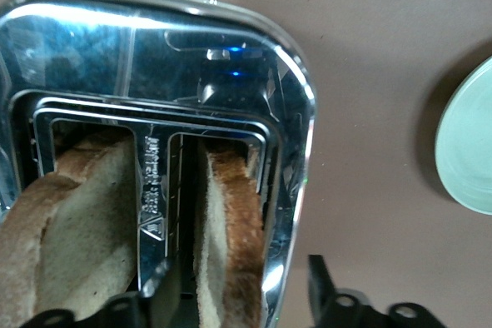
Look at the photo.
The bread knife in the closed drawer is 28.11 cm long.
Prompt: Checking: how far is the mint-green plate at column 486, row 141 from my camera right now? Roughly is fine. Tell me briefly.
Response: I'd estimate 14 in.

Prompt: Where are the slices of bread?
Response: The slices of bread are in the slots of the shiny metal toaster.

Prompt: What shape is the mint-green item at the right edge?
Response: round

Prompt: What's the horizontal offset of the mint-green plate at column 486, row 141 from the tool tip in this view? Roughly is fine. Tell me briefly.
Response: 10 in right, more or less.

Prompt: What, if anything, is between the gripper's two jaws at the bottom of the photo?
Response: part of the toaster and bread

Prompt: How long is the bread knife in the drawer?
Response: The bread knife is 28.11 cm long.

